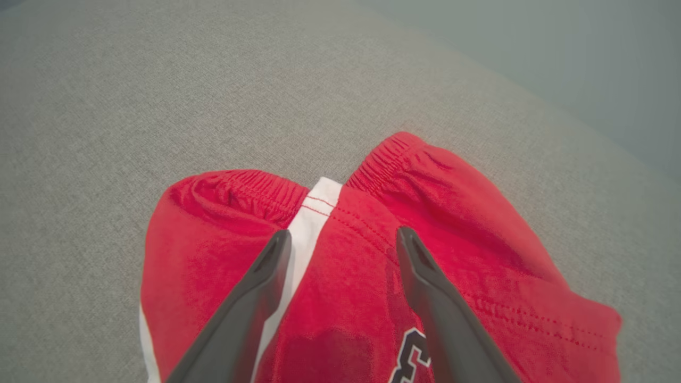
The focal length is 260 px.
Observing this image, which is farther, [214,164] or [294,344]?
[214,164]

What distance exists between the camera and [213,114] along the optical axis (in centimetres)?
19.7

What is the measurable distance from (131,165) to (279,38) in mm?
174

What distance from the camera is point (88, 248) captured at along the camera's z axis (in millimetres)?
155

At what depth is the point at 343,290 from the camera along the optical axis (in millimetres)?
109

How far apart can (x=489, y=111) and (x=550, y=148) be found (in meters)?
0.055

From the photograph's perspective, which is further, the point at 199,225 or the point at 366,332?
the point at 199,225

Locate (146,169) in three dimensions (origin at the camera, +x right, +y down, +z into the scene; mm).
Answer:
(-131, -30, 175)

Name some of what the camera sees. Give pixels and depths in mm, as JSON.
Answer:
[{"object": "red shorts", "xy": [213, 240], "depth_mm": 121}]

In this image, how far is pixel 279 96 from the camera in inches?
8.20

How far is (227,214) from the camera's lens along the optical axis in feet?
0.418

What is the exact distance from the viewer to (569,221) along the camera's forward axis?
17.3cm

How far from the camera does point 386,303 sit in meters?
0.110

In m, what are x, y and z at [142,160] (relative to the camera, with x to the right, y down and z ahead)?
(-0.136, -0.036, 0.178)

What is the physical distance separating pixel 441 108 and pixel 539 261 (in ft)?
0.479

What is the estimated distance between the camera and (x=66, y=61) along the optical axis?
0.734 feet

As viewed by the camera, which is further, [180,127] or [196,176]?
[180,127]
